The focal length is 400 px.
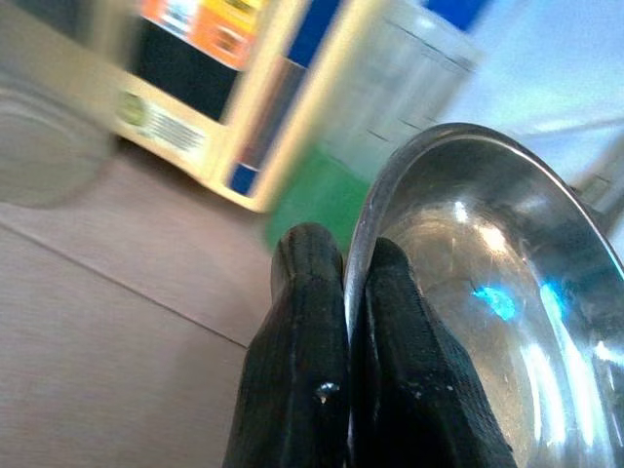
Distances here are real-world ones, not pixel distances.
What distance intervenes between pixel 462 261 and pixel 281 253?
109 millimetres

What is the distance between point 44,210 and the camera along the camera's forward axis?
20.6 centimetres

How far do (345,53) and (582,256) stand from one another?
15.1 centimetres

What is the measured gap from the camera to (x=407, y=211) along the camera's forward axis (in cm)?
14.8

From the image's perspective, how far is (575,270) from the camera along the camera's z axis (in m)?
0.175

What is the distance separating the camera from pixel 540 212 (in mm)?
169

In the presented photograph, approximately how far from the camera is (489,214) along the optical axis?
170 mm

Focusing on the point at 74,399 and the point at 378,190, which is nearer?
the point at 378,190

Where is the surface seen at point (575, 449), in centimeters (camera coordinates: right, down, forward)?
(10.8, 8.8, 16.0)

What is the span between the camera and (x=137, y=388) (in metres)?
0.158

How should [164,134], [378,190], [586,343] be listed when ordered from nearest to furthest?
[378,190] < [586,343] < [164,134]

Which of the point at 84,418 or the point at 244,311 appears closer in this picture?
the point at 84,418

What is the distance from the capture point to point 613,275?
16.8 cm

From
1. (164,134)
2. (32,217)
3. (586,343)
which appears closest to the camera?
(586,343)

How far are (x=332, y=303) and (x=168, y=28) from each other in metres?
0.206

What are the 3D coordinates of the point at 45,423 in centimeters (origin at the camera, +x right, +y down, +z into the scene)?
(-9.2, 6.5, 13.5)

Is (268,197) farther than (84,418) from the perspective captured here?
Yes

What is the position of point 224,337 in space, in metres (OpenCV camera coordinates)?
(-0.043, 0.050, 0.193)

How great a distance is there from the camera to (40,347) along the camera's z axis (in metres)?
0.152

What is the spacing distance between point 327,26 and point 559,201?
0.454 ft

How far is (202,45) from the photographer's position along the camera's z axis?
211 millimetres

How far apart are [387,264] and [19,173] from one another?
20.2 cm

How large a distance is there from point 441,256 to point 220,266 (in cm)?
13.2
